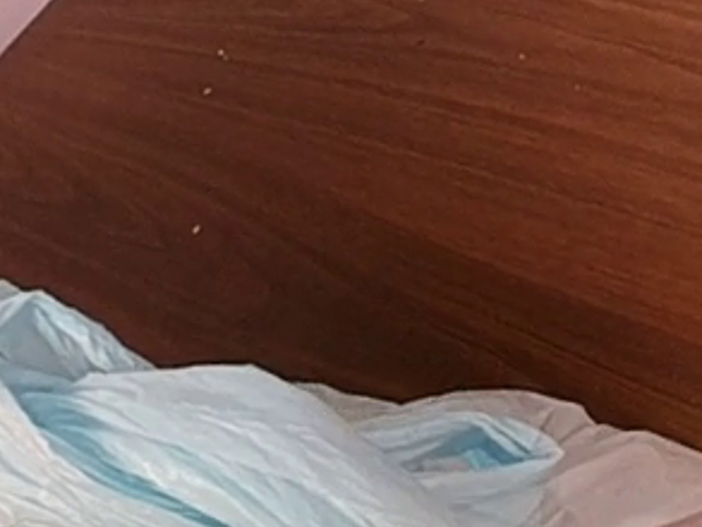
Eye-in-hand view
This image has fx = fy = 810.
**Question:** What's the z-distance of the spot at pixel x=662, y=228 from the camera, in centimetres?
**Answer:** approx. 34.0 cm

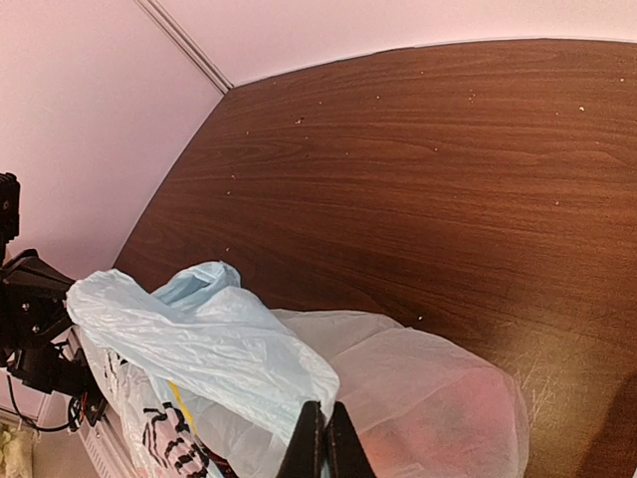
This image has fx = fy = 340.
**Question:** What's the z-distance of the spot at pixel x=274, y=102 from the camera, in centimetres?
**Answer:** approx. 62.2 cm

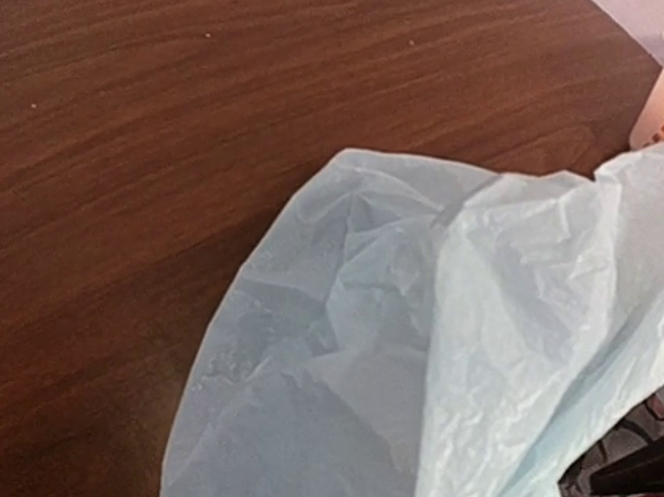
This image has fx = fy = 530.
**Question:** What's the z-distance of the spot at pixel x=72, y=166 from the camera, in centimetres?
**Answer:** approx. 24.6 cm

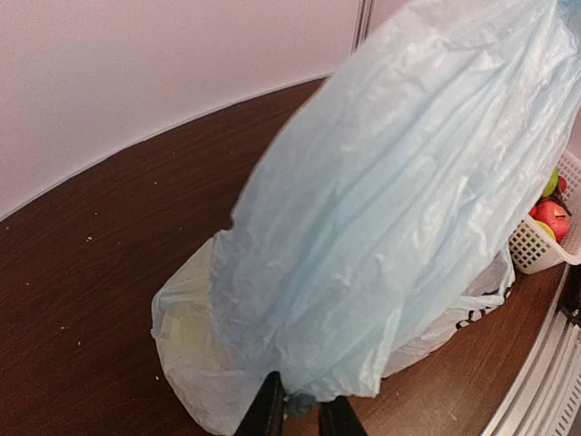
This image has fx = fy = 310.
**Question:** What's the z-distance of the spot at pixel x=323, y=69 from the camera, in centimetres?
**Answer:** approx. 74.7 cm

